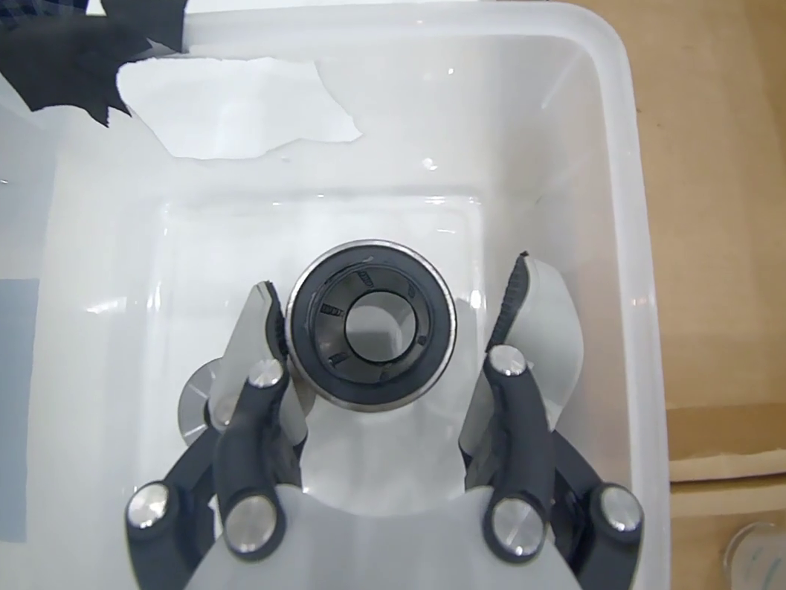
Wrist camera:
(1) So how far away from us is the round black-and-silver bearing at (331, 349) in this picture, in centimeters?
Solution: I'd estimate 10.6 cm.
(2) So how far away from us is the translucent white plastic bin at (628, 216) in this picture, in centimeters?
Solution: I'd estimate 8.3 cm.
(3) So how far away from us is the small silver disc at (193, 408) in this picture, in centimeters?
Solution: I'd estimate 12.4 cm.
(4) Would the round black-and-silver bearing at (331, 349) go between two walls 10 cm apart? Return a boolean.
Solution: True
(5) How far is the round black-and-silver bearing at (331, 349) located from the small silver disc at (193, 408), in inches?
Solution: Best guess: 2.4 in.
